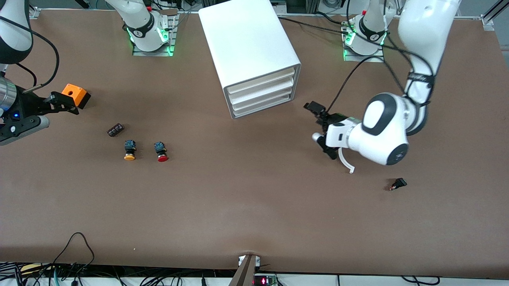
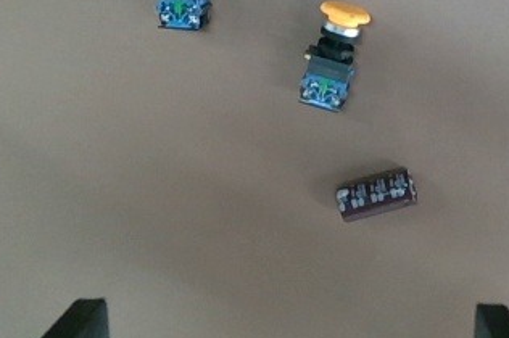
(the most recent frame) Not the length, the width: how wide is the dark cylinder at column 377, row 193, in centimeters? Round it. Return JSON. {"result_cm": 3}
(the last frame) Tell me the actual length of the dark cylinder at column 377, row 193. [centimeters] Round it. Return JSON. {"result_cm": 6}
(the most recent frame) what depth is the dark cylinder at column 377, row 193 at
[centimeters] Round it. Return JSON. {"result_cm": 50}
